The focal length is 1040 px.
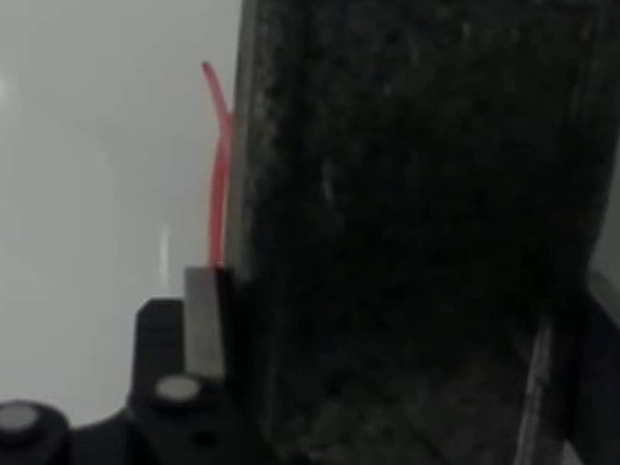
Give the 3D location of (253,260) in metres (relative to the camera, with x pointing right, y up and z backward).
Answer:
(-0.008, -0.004, -0.145)

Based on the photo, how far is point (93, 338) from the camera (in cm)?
17.9

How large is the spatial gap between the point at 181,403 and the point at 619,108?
0.071m

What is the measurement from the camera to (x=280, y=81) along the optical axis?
0.135m

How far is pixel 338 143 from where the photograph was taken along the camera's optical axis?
0.456 ft

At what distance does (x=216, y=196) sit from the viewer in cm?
17.2

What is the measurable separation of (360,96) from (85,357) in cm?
7.4

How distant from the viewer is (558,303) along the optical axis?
0.151 metres

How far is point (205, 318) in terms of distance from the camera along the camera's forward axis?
0.472 ft

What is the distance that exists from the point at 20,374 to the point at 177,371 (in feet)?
0.195

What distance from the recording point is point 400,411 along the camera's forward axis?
0.152 m

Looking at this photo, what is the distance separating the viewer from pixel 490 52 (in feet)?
0.453

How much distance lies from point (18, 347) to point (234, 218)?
2.10 inches

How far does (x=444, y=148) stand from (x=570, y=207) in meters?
0.020

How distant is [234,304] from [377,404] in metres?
0.025

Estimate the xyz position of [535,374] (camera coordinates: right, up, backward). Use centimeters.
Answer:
(3.1, -2.0, -15.4)

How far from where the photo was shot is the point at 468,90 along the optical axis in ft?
0.457

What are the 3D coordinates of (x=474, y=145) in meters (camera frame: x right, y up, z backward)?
(0.022, 0.012, -0.142)
